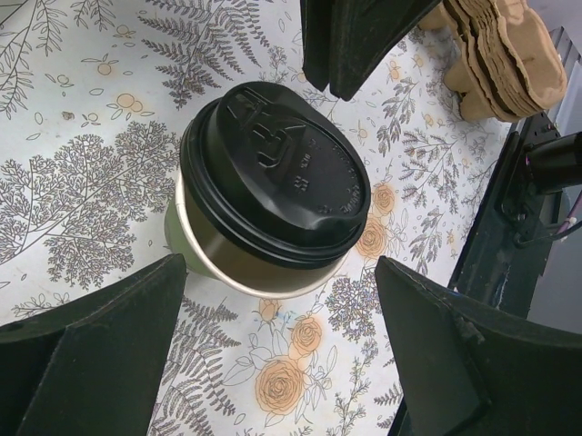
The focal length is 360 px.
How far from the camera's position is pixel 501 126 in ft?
1.489

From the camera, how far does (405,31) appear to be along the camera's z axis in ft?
0.508

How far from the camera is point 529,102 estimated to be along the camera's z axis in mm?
339

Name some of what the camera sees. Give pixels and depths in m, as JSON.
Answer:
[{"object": "cup", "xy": [273, 173], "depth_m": 0.136}]

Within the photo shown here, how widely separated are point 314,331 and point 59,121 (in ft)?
0.754

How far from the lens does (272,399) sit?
25.6 centimetres

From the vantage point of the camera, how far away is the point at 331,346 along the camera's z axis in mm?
286

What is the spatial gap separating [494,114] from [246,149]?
0.342 metres

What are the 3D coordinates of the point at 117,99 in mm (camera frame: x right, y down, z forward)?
(-111, -82, 237)

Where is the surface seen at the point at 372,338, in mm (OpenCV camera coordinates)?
(76, 101, 306)

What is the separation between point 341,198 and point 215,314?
143 millimetres

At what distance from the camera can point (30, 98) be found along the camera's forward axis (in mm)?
213

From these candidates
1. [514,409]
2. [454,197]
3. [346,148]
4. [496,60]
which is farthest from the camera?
[454,197]

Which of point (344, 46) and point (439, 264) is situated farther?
point (439, 264)

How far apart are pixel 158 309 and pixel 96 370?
0.039 metres

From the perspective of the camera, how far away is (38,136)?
0.697 ft

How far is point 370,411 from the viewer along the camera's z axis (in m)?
0.295

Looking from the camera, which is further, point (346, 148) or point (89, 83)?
point (89, 83)
